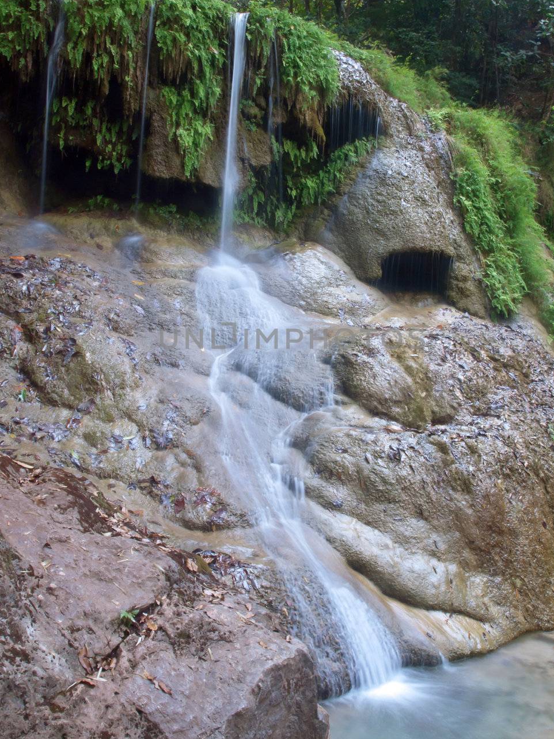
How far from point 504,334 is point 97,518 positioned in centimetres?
644

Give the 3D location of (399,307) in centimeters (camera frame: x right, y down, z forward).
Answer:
(181, -91, 999)

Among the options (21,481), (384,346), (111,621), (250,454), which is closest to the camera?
(111,621)

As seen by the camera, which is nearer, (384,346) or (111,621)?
(111,621)

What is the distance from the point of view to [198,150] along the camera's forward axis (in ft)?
30.2

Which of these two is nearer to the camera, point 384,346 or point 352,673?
point 352,673

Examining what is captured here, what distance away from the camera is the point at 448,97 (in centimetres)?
1237

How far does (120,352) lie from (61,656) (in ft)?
11.7

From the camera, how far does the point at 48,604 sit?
3.53 metres

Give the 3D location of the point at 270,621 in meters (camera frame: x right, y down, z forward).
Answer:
(-0.04, 1.70, 4.69)

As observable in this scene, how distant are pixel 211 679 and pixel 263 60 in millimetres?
8262

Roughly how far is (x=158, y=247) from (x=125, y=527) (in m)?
4.98

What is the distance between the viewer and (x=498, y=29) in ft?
47.2

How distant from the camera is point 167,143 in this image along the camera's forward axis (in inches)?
360

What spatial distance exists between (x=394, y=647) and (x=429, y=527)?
1.21 m

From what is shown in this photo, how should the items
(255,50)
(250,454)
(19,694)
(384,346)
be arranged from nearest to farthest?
(19,694), (250,454), (384,346), (255,50)

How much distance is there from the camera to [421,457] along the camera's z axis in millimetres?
6559

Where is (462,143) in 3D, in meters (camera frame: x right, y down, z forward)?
(3.12, -3.81, 11.22)

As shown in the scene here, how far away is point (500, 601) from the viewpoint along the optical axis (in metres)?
6.34

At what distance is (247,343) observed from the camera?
795 cm

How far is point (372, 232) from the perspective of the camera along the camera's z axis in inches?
399

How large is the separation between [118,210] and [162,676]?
23.4 feet

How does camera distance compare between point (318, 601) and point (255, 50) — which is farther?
point (255, 50)
